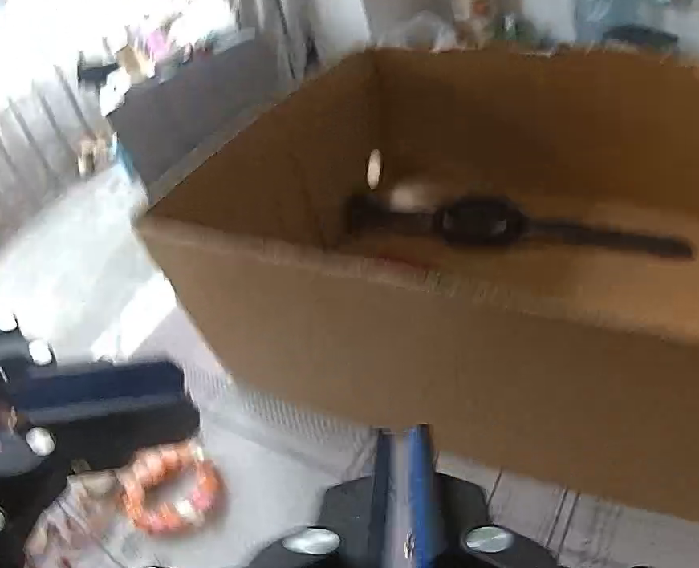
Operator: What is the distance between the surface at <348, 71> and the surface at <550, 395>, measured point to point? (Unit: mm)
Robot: approx 268 millimetres
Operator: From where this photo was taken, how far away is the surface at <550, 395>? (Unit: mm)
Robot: 138 millimetres from the camera.
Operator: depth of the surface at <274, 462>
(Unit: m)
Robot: The depth is 0.228 metres.
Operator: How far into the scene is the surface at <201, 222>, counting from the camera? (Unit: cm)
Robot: Roughly 25.3 centimetres.
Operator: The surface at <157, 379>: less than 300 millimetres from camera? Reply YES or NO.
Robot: YES
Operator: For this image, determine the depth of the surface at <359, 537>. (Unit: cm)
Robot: It's roughly 7.9 centimetres from the lens.
